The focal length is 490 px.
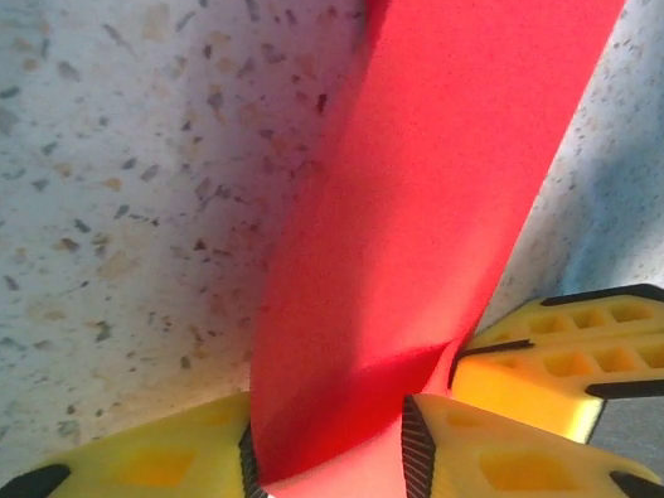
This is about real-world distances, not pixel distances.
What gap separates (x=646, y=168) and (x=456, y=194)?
120 millimetres

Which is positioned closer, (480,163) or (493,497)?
(493,497)

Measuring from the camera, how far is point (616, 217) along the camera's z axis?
185mm

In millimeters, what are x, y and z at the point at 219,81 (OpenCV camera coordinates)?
(-17, -26, 74)

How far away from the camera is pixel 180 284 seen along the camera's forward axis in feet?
0.27

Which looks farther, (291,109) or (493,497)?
(291,109)

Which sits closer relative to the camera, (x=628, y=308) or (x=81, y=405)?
(x=81, y=405)

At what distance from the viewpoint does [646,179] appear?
0.19 metres

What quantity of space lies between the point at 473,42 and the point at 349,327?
0.06 metres

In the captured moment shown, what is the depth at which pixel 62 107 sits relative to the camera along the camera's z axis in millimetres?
63

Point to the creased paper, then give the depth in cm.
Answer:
(432, 185), 10.6 cm

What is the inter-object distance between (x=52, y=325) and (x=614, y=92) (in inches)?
6.37

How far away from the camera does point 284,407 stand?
94 millimetres

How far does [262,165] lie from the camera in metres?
0.08

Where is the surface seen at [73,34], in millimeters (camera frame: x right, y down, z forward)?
(-33, -27, 61)

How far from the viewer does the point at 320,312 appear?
97mm

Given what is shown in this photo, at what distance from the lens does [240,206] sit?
0.278 feet

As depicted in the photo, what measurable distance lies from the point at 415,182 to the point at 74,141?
0.209ft
